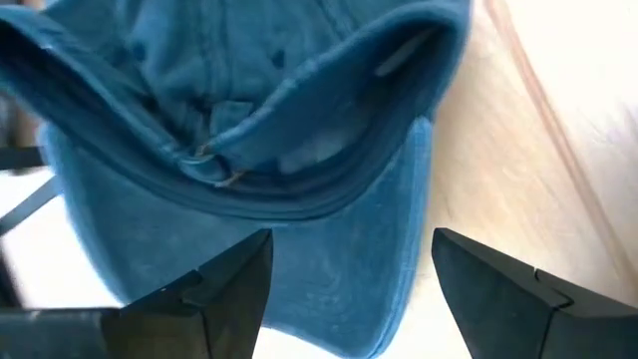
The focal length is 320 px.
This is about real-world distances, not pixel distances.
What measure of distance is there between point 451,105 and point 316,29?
0.072m

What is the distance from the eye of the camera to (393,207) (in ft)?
0.416

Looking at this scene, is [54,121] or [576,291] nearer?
[576,291]

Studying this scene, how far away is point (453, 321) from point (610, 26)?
13.5cm

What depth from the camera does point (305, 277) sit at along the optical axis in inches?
6.33

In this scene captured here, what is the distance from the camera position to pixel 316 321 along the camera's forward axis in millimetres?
160

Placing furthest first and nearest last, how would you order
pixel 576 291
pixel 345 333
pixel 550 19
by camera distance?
pixel 345 333 → pixel 550 19 → pixel 576 291

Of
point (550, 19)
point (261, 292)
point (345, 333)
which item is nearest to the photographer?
point (261, 292)

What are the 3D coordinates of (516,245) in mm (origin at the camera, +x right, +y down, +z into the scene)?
(84, 27, 138)

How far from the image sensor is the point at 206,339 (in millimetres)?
60

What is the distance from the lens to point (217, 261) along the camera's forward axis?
0.079 metres

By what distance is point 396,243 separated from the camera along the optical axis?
12.9 cm

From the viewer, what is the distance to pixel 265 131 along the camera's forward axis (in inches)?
5.20

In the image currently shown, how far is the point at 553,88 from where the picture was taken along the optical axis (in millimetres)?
126

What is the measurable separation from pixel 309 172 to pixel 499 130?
8.5cm

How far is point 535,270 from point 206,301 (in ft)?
0.237

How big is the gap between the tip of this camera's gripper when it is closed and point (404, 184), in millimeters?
29

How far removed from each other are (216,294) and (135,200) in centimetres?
11.9

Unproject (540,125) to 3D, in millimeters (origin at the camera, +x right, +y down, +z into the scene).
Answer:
(89, -23, 129)

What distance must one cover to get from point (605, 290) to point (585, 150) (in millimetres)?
56

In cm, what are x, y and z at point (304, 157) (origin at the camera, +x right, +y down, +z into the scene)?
(-0.8, -1.2, 15.0)

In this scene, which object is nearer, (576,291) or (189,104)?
(576,291)

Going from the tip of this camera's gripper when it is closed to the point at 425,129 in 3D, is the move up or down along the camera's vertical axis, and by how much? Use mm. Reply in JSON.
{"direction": "up", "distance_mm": 37}

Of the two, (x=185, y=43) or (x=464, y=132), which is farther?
(x=185, y=43)

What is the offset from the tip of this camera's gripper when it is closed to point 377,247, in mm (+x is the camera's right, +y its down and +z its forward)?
(14, 9, 28)

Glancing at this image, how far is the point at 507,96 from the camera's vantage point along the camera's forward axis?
0.133m

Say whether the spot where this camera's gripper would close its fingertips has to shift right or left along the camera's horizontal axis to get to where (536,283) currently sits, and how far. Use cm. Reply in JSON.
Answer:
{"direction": "right", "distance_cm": 3.5}
